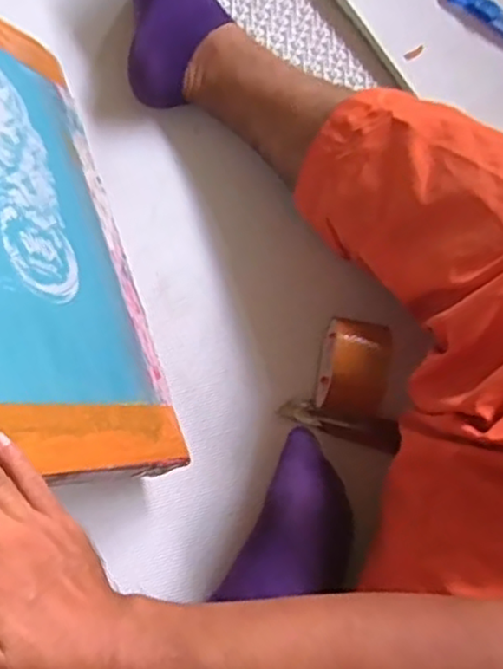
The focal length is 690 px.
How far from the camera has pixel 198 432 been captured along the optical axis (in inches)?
25.47

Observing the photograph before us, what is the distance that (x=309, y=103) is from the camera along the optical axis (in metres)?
0.656

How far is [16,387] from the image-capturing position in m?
0.453

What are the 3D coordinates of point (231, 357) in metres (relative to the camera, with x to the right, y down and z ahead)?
(-0.021, 0.022, 0.672)

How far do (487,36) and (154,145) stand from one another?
364 millimetres

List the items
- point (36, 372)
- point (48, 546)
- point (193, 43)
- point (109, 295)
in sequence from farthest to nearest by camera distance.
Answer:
point (193, 43) > point (109, 295) > point (36, 372) > point (48, 546)

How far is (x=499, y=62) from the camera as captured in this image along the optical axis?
29.13 inches

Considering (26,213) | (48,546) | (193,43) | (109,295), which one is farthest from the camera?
(193,43)

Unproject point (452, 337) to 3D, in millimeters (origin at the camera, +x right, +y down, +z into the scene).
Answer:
(152, 2, 548)

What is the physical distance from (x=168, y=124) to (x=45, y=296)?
0.287 metres

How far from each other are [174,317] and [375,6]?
0.408 meters

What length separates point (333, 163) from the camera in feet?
2.029

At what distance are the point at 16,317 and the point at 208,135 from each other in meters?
0.322

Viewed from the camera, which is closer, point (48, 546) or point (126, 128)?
point (48, 546)

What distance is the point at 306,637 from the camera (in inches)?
14.55

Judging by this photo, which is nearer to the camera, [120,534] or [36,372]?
[36,372]

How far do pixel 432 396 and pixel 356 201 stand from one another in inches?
7.07

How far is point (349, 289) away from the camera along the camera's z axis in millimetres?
698

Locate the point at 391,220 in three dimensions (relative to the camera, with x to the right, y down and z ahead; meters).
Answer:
(0.115, -0.096, 0.585)

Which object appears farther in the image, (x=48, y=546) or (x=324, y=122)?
(x=324, y=122)

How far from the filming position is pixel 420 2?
75.1 centimetres

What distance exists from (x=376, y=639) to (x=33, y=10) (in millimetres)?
716

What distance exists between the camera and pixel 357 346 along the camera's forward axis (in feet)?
1.956
